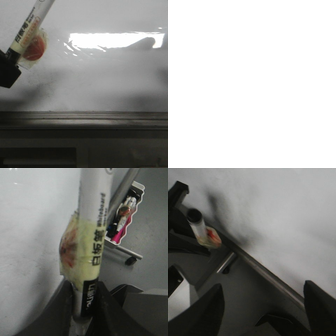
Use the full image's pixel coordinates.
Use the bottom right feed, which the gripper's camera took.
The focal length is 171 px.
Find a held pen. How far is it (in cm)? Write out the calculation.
Pixel: (197, 225)
Edges: (187, 212), (216, 248)
Span in pixels = sqrt((216 - 187)**2 + (248 - 212)**2) = 46 px
Physical span ~ 6.5 cm
Depth = focal length * physical span / span in pixels = 171 * 6.5 / 46 = 24.2 cm
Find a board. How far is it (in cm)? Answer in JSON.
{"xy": [297, 213], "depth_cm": 20.2}
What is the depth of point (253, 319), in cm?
116.2
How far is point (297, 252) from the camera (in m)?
0.223
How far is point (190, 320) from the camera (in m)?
0.071
